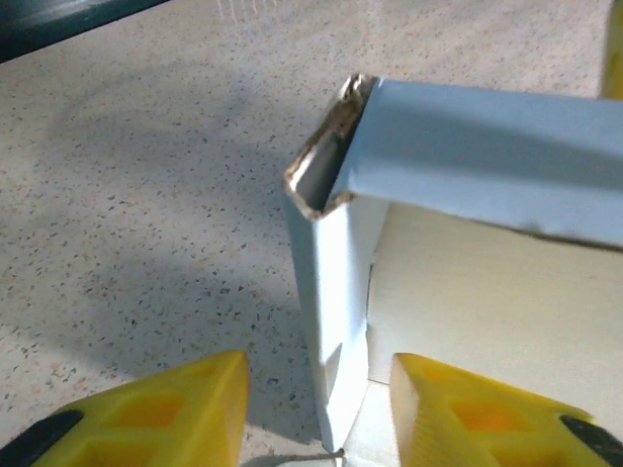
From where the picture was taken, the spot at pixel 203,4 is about 43.0 centimetres away.
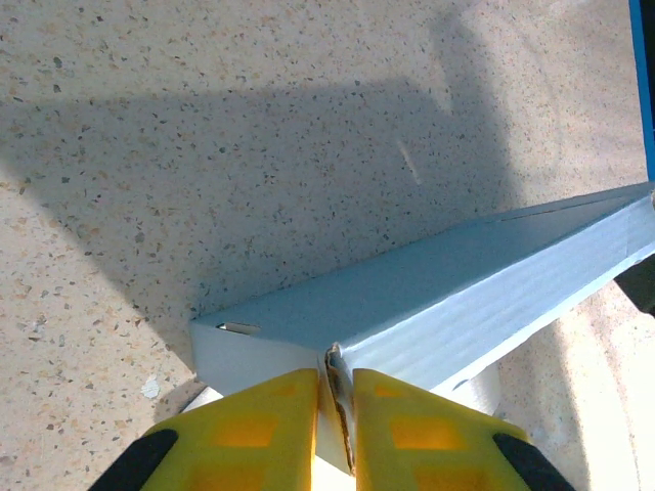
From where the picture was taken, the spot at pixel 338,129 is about 25.7 centimetres away.
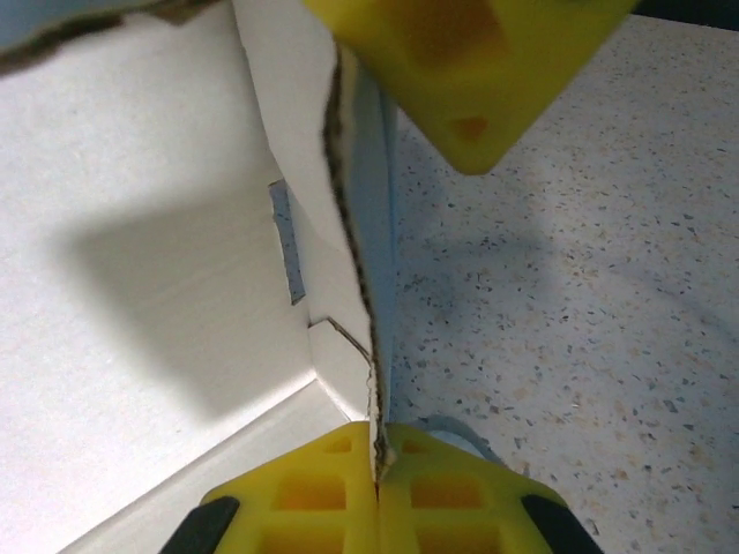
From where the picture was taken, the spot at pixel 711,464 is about 13.7 centimetres away.
